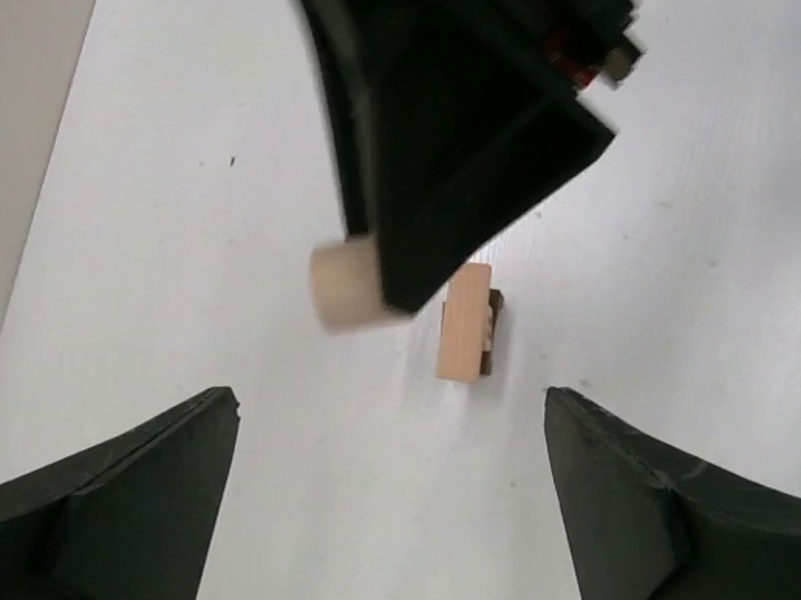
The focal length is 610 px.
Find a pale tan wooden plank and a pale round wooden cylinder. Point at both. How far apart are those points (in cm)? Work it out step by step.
Pale tan wooden plank: pixel (464, 314), depth ~ 38.1 cm
Pale round wooden cylinder: pixel (345, 271), depth ~ 19.1 cm
Offset in the image plane ~ 5.5 cm
Depth offset = 38.1 - 19.1 = 19.0 cm
Straight-line distance = sqrt(offset in the image plane**2 + depth offset**2) = sqrt(5.5**2 + 19.0**2) = 19.8 cm
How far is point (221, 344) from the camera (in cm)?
49.9
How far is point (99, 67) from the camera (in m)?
0.567
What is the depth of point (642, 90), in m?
0.445
